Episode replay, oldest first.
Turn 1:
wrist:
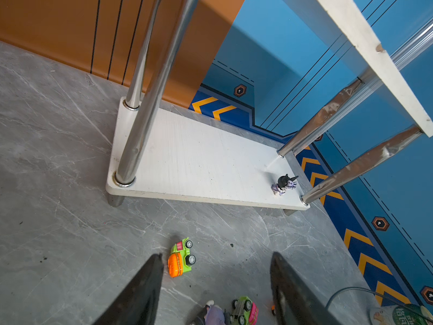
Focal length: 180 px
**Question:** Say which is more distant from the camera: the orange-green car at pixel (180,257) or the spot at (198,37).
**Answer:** spot at (198,37)

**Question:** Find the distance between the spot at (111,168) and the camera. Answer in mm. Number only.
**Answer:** 263

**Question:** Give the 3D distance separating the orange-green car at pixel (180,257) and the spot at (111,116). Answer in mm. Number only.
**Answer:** 312

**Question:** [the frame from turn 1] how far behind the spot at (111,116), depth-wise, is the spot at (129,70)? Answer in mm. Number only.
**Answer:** 86

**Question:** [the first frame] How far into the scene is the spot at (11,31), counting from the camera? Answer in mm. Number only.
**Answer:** 369

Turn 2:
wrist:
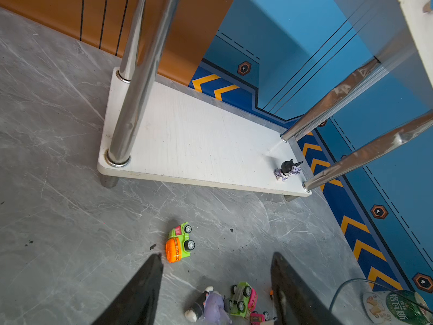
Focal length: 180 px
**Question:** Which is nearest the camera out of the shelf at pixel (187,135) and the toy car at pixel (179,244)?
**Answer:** toy car

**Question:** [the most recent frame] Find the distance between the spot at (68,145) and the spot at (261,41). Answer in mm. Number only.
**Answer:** 519

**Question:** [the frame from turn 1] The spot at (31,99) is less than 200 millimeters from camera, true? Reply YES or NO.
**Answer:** NO

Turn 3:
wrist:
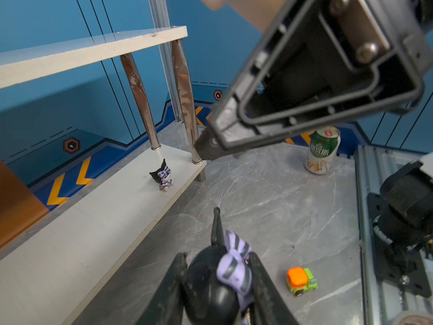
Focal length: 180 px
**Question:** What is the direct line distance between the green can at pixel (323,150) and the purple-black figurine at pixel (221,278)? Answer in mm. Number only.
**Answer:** 476

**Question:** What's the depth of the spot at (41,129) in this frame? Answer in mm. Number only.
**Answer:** 468

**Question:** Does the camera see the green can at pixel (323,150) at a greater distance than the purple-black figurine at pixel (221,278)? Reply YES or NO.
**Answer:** YES

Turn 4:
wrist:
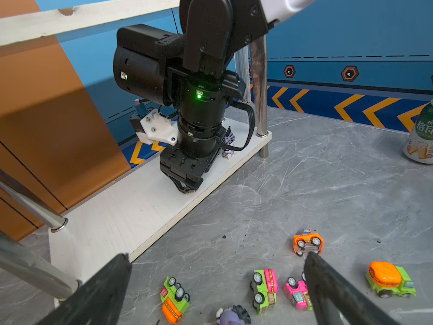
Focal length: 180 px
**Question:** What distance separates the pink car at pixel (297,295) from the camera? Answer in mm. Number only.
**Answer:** 245

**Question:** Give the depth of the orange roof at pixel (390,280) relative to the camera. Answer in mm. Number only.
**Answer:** 231

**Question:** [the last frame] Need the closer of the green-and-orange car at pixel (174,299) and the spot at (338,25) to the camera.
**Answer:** green-and-orange car at pixel (174,299)

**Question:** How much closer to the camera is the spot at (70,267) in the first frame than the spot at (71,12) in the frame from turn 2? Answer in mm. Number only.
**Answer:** 142

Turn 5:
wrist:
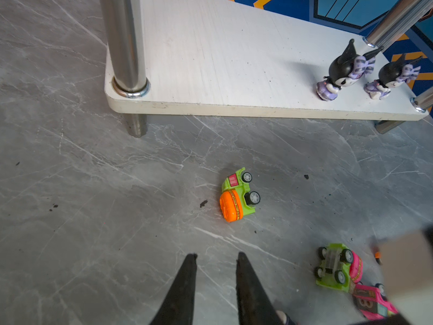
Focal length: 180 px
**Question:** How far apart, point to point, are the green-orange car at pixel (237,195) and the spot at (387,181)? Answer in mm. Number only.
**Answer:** 299

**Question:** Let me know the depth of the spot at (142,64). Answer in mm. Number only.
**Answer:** 145

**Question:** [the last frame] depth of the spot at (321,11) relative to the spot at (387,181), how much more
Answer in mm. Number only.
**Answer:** 190

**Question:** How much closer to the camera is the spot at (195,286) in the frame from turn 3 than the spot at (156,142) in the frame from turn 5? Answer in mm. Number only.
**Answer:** 139

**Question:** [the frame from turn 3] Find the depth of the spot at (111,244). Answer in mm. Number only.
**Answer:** 337

